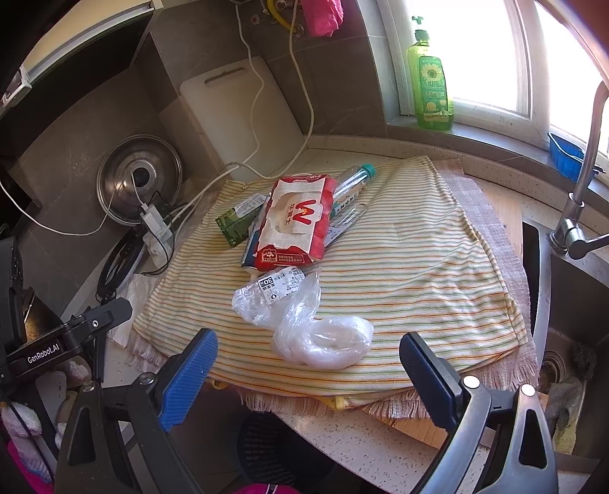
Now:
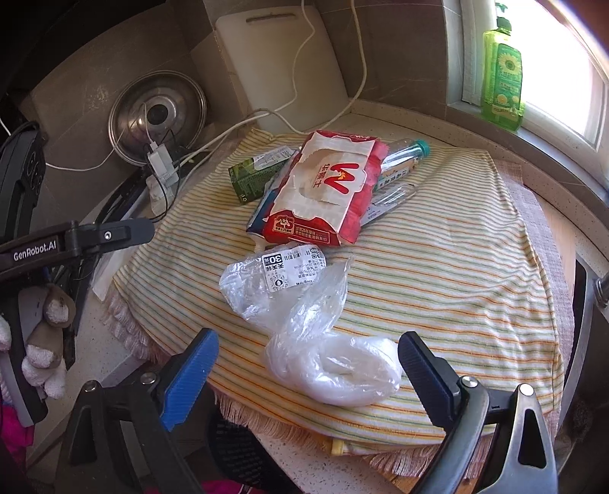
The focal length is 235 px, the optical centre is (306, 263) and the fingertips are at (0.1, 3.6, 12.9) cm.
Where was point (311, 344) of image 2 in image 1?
[303, 328]
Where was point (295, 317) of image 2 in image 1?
[289, 313]
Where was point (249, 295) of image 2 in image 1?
[254, 309]
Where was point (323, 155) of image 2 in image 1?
[288, 198]
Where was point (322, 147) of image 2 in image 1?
[287, 192]
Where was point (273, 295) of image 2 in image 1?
[271, 306]
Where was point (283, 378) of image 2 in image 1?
[288, 356]
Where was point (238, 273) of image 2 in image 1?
[243, 295]
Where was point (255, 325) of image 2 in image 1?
[263, 326]
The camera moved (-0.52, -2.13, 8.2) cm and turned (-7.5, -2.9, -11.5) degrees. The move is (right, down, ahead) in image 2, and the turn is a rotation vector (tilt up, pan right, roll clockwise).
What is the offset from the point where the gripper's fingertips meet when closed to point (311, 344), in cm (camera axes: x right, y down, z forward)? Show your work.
Match in image 1: (303, 328)
Lens distortion: small
With the camera's turn undone = (303, 328) rotated by (7.5, 2.9, 11.5) degrees = (305, 295)
Parallax in y = 295 − 344 = -49 px
Pixels from centre = 295 − 263 = 32 px
Depth = (focal length × move down − pixels from centre × move ahead) / parallax = (235 × (-2.13) − 32 × 8.2) / (-49) = (-500.55 − 262.4) / (-49) = -762.95 / (-49) = 15.6 cm
Right of the camera ≈ 0.3 cm
Down from the camera ≈ 5.7 cm
Offset = (right, down, depth) − fingertips = (0.3, 5.7, 15.6) − (0.1, 3.6, 12.9) = (0.2, 2.1, 2.7) cm
Is that point where the fingertips would close? no
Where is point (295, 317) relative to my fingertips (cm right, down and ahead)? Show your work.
Match in image 1: (289, 313)
Lens distortion: small
With the camera's turn undone = (289, 313) rotated by (7.5, 2.9, 11.5) degrees = (295, 279)
Parallax in y = 279 − 317 = -38 px
Pixels from centre = 279 − 263 = 16 px
Depth = (focal length × move down − pixels from centre × move ahead) / parallax = (235 × (-2.13) − 16 × 8.2) / (-38) = (-500.55 − 131.2) / (-38) = -631.75 / (-38) = 16.6 cm
Right of the camera = (x − centre x) × depth / focal length = (295 − 306) × 16.6 / 235 = -0.8 cm
Down from the camera = (y − centre y) × depth / focal length = (317 − 263) × 16.6 / 235 = 3.8 cm
Offset = (right, down, depth) − fingertips = (-0.8, 3.8, 16.6) − (0.1, 3.6, 12.9) = (-0.9, 0.2, 3.7) cm
Is that point where the fingertips would close? no
